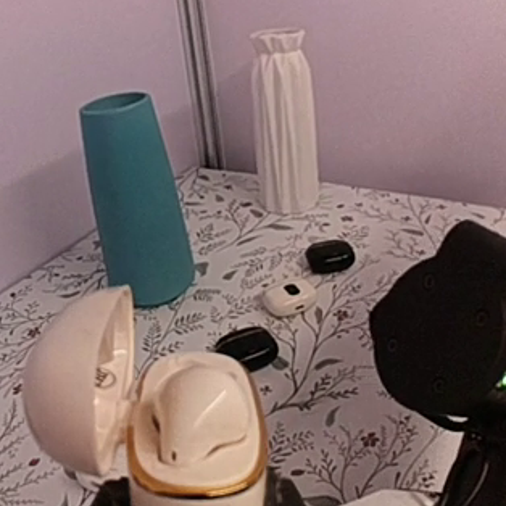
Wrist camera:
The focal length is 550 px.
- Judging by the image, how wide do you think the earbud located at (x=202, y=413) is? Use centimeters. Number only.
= 1.4
